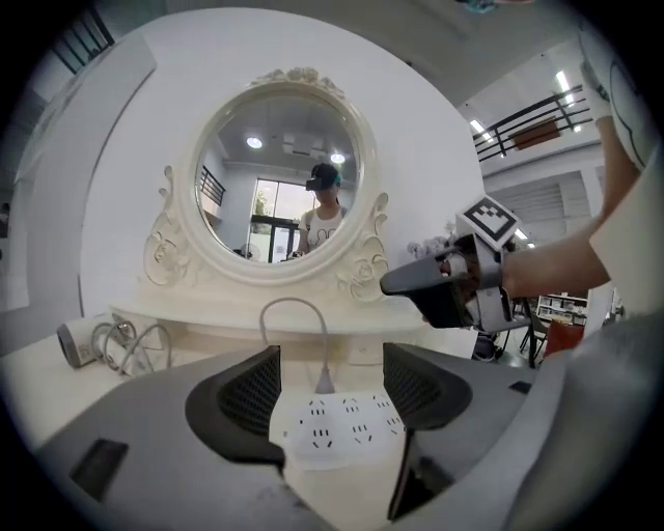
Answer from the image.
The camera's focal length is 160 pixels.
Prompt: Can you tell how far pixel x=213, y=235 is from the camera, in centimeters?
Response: 32.6

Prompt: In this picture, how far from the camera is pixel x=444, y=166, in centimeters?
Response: 53.3

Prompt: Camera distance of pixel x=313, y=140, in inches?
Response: 15.5

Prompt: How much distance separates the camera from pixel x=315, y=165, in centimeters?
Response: 40.0

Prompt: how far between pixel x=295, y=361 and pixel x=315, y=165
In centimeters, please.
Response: 49.9

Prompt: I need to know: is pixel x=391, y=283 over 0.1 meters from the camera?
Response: yes

